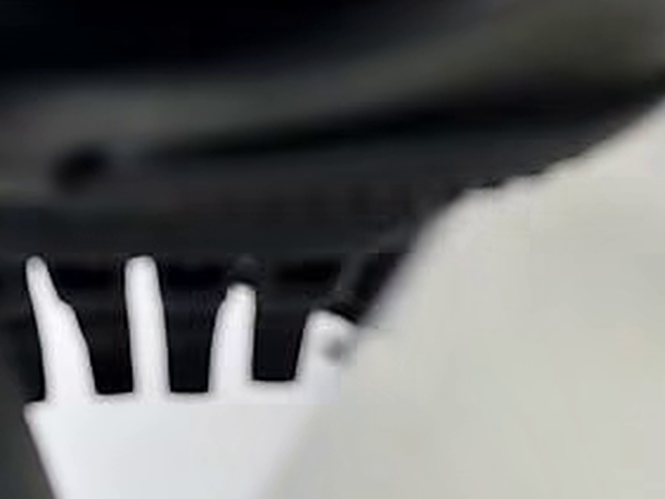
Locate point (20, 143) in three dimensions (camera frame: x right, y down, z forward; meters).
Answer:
(-0.024, -0.009, 0.055)

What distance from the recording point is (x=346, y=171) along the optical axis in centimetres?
6.4

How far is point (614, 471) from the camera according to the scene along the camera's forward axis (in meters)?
0.292

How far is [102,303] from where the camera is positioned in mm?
136

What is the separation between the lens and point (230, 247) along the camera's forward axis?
0.075 meters

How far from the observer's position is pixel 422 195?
0.226 ft

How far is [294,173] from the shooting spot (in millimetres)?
64

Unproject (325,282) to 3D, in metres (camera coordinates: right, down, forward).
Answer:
(-0.001, 0.005, 0.110)

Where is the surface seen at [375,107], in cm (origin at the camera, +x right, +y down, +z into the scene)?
(0.3, -1.1, 6.0)

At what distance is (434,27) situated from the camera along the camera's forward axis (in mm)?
56

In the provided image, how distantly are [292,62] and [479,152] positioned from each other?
17 millimetres

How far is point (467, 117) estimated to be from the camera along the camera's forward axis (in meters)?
0.060

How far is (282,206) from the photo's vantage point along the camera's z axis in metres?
0.069
